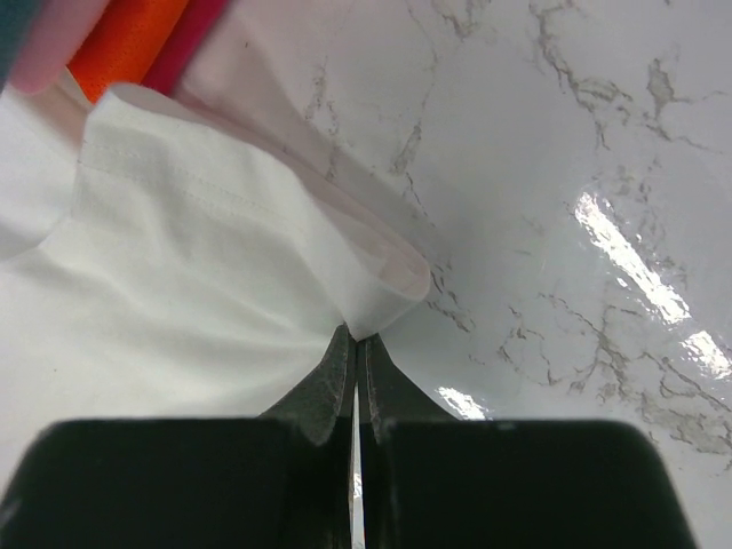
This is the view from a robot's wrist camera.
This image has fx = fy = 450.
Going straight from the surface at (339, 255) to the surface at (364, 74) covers 2.2 inches.
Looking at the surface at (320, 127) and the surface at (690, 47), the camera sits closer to the surface at (690, 47).
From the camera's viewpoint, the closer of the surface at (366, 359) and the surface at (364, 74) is the surface at (366, 359).
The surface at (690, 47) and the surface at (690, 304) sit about 2.6 inches from each other.
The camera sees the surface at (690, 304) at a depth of 4.8 inches.
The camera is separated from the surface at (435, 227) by 5.4 inches.
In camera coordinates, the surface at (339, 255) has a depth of 5.5 inches.
